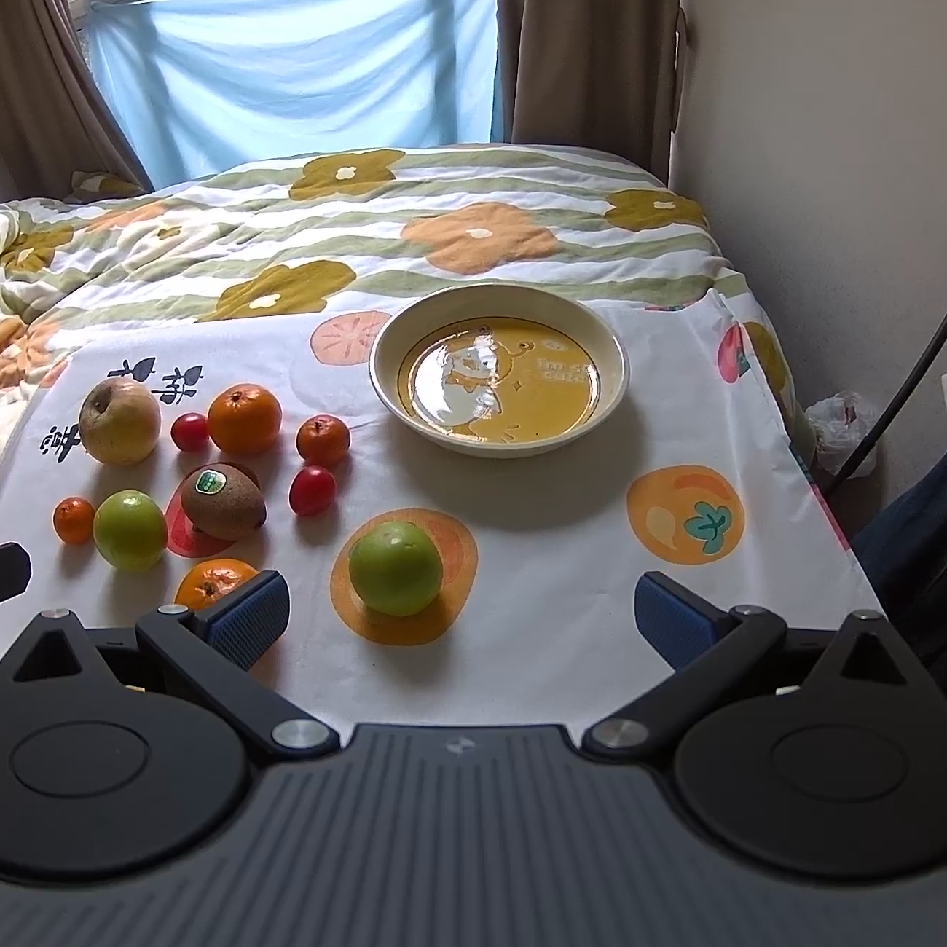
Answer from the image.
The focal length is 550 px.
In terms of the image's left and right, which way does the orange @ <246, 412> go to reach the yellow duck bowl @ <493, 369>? Right.
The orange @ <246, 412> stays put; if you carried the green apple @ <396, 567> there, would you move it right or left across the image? Left.
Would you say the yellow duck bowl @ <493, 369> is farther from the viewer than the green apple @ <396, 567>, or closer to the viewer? Farther.
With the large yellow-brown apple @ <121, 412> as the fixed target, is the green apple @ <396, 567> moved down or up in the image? Up.
